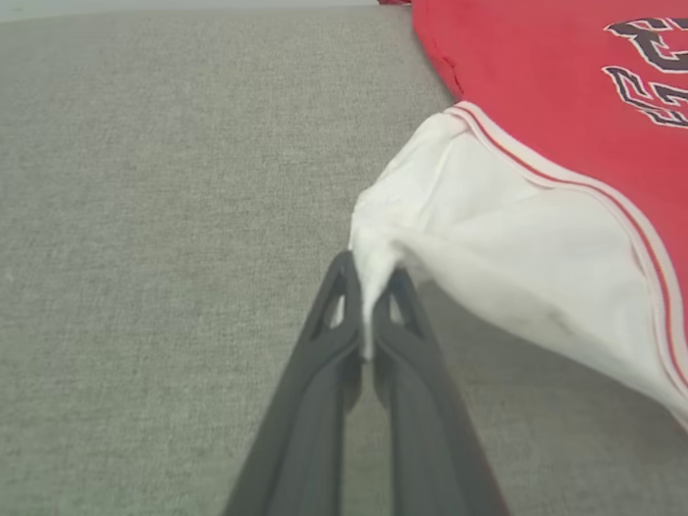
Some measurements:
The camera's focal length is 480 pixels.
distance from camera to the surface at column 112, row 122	26 centimeters.
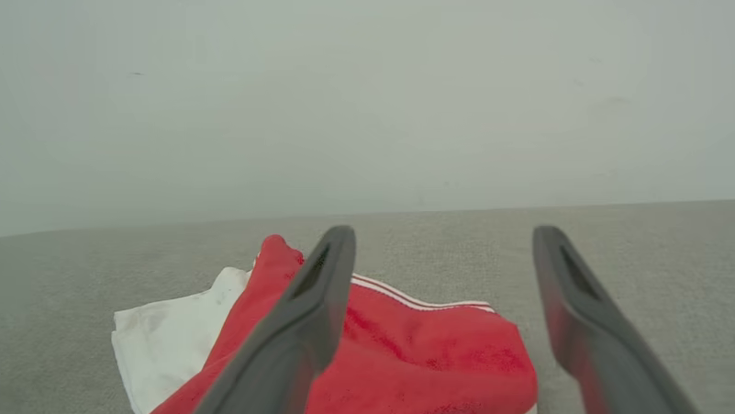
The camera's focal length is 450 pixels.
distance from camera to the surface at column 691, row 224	36 centimeters.
